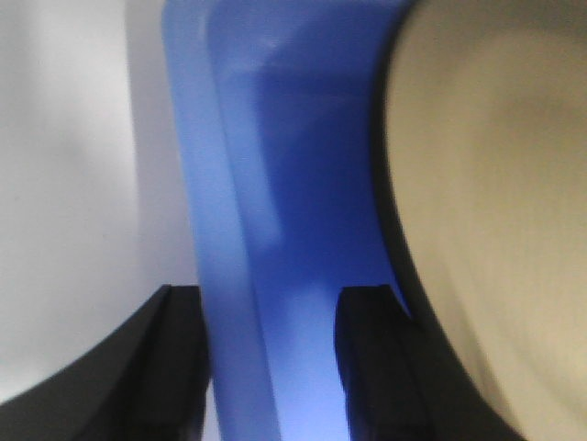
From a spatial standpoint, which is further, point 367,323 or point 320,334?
point 320,334

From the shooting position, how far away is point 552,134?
0.568 feet

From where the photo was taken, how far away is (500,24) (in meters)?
0.167

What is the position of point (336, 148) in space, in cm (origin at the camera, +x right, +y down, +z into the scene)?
(2.4, -2.4, 20.1)

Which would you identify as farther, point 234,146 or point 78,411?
point 234,146

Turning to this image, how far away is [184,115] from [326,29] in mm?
98

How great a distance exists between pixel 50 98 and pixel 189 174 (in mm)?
81

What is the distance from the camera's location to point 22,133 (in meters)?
0.169

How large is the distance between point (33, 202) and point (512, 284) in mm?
170

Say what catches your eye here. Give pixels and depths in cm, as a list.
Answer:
- disk (495, 210): 15.8 cm

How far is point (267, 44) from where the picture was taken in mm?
202

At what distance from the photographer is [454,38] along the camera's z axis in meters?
0.167

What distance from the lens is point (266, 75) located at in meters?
0.207

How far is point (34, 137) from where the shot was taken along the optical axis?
0.558 feet

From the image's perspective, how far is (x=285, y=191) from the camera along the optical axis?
7.48 inches

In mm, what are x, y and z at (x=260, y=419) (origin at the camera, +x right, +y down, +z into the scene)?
(-6, 54, 114)

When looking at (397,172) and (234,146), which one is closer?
(397,172)
